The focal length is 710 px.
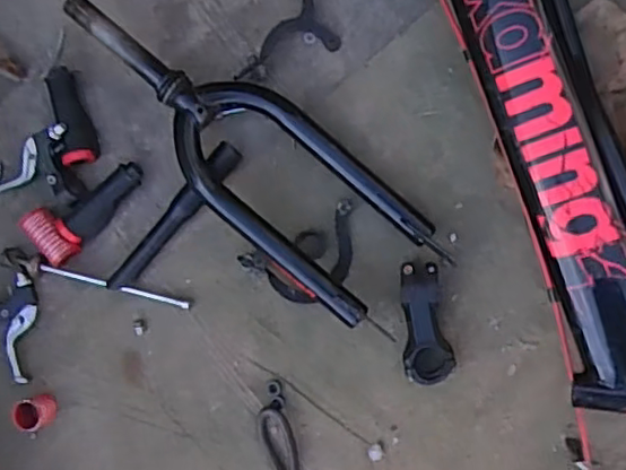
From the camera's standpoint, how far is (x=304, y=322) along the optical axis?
2.415 feet

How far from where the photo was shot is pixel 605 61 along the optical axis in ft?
2.221

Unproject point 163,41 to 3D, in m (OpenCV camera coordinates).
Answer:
(-0.153, -0.199, 0.729)

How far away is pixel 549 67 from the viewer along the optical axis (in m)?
0.630

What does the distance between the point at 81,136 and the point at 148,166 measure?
72mm

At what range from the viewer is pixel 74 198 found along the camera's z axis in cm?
73.4

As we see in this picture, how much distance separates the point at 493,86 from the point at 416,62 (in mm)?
95

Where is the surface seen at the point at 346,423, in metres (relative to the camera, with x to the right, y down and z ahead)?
(0.035, 0.195, 0.738)

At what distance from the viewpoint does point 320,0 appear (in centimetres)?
71.9

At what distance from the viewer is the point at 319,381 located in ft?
2.428

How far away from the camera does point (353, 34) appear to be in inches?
28.35

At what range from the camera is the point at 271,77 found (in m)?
0.722

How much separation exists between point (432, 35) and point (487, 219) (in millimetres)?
193

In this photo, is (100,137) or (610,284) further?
(100,137)

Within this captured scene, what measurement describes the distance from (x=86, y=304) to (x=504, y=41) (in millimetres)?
496

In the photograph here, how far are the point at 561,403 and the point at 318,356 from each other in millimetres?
248

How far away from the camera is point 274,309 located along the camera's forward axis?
0.738 meters

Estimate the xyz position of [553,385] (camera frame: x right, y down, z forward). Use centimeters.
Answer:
(24.0, 15.0, 70.7)

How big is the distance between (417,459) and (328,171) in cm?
30.9

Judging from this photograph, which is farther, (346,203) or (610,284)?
(346,203)

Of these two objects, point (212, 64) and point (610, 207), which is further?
point (212, 64)
